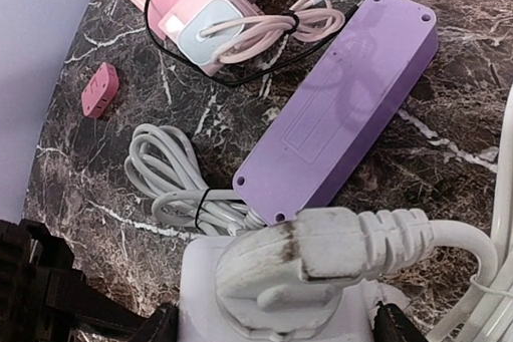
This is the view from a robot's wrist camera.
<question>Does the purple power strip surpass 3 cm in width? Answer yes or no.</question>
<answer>yes</answer>
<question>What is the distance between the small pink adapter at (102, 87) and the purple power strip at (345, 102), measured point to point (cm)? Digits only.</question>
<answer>32.5</answer>
